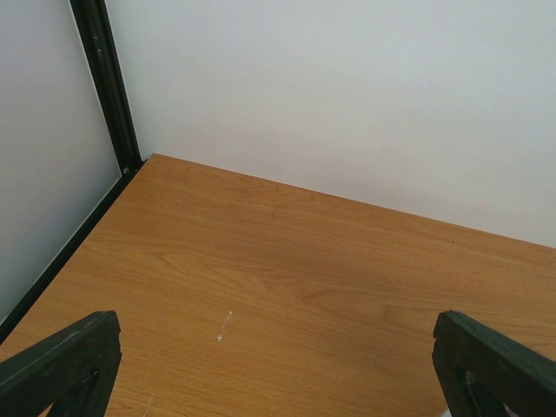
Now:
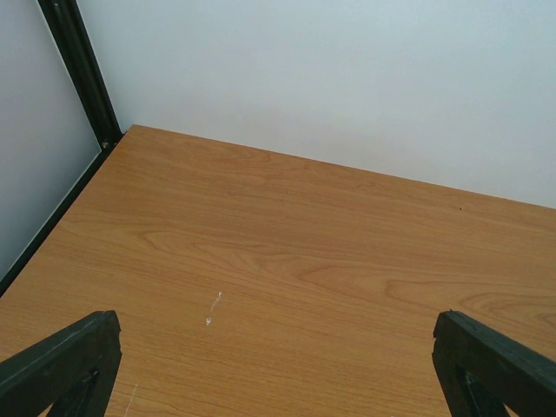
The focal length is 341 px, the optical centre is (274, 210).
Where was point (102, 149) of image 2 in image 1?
[123, 175]
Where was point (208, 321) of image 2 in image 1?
[219, 337]
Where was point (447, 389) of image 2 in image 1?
on the gripper
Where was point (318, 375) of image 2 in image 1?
[320, 392]
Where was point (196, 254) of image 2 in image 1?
[209, 275]
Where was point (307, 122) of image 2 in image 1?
[313, 157]
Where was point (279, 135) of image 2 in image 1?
[287, 169]
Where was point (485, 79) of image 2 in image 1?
[473, 127]
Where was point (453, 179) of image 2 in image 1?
[446, 214]
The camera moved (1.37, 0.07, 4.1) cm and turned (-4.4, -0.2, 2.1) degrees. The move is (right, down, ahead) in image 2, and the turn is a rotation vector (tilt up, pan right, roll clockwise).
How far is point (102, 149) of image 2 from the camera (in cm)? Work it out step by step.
In image 1: (123, 175)
Lens distortion: small
Without the rotation = (123, 175) rotated by (4.4, 0.2, -2.1) degrees = (121, 154)
Parallax in x = 121 - 102 = 19 px
Pixels from centre = 121 - 274 = -153 px
Depth = (focal length × move right - pixels from centre × move ahead) / parallax = (341 × 1.37 - (-153) × 4.1) / 19 = (467.17 - (-627.3)) / 19 = 1094.47 / 19 = 57.6 cm
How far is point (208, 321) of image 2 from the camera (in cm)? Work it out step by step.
In image 1: (219, 337)
Lens distortion: small
Without the rotation = (219, 337) rotated by (4.4, 0.2, -2.1) degrees = (226, 310)
Parallax in x = 226 - 208 = 18 px
Pixels from centre = 226 - 274 = -48 px
Depth = (focal length × move right - pixels from centre × move ahead) / parallax = (341 × 1.37 - (-48) × 4.1) / 18 = (467.17 - (-196.8)) / 18 = 663.97 / 18 = 36.9 cm
